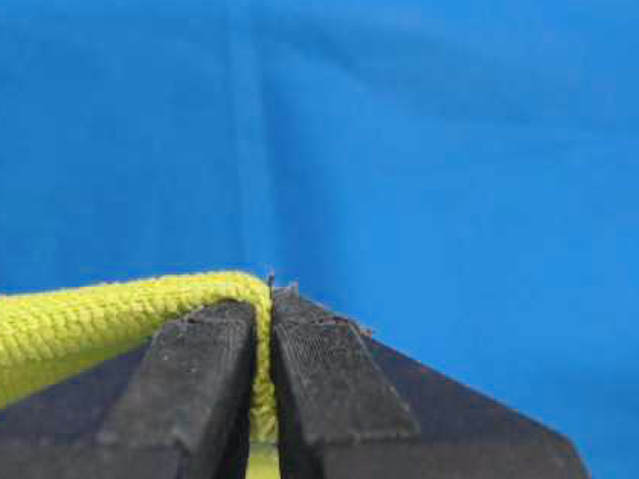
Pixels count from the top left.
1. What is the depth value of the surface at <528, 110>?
12.4 inches
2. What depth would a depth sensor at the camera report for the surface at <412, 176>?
11.9 inches
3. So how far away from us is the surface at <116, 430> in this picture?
3.5 inches
